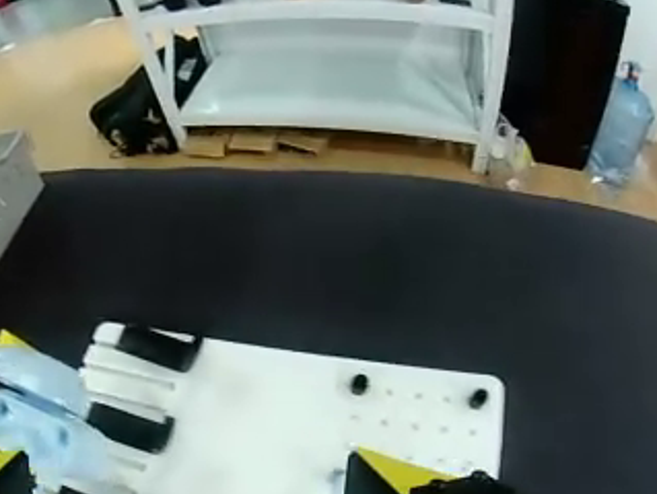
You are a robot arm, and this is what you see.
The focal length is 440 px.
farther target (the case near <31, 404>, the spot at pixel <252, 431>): spot at pixel <252, 431>
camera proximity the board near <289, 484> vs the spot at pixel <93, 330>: board near <289, 484>
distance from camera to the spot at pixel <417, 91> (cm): 154.5
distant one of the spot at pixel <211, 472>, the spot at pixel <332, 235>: spot at pixel <332, 235>
